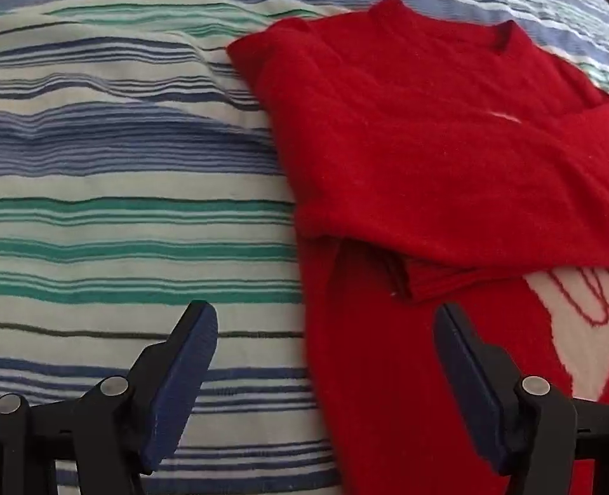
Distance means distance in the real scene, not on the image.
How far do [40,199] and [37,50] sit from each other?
4.76 inches

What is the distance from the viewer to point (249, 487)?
0.12m

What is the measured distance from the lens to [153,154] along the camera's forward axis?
0.577ft

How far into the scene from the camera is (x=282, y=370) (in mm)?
140

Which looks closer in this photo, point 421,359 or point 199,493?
point 199,493

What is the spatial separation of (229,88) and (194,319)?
0.490 feet

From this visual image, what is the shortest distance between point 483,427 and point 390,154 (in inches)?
5.84

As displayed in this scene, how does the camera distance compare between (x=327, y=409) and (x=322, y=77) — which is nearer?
(x=327, y=409)

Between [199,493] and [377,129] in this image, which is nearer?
[199,493]

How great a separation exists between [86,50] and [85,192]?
0.11 m

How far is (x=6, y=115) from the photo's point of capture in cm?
16.6

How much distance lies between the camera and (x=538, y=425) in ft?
0.21

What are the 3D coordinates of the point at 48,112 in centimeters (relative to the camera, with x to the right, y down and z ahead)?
(-14.3, -7.0, 17.3)

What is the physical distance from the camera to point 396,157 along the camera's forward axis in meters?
0.19

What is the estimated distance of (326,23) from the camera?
24.8 centimetres

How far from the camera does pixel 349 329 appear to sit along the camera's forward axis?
147 mm

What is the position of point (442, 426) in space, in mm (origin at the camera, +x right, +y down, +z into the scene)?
(52, 71, 134)
